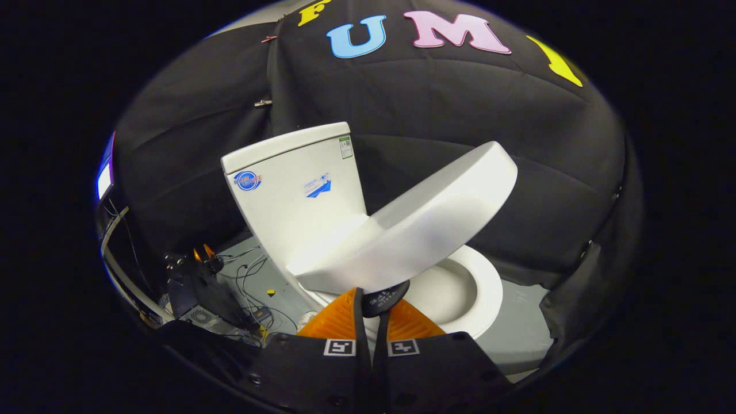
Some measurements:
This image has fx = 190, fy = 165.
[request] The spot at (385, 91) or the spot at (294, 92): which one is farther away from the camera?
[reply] The spot at (294, 92).
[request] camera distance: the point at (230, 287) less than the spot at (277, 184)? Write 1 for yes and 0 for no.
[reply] 0
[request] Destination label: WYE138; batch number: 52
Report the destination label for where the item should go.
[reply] The destination label is WYE138.
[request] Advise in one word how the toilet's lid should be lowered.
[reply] Gently
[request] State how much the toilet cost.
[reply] can't tell from the photo
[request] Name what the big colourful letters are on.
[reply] the black curtain
